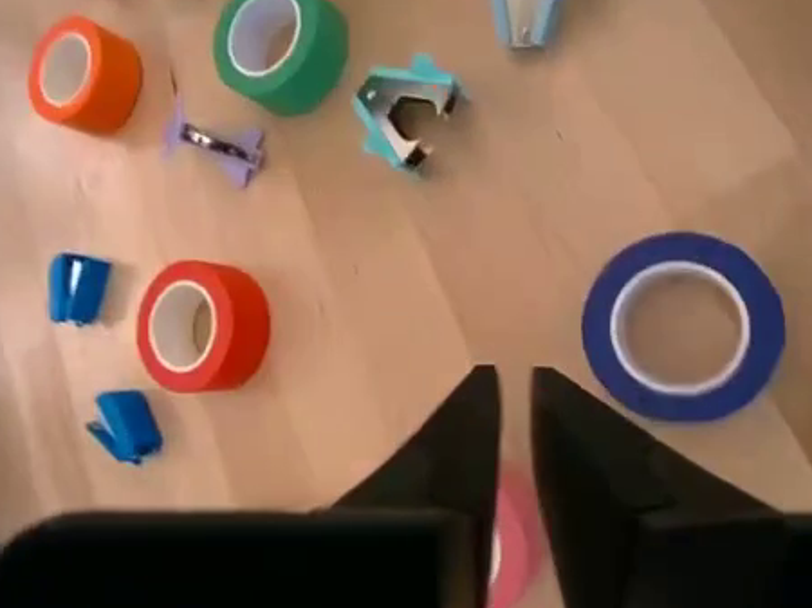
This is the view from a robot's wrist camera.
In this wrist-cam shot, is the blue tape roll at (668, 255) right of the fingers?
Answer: Yes
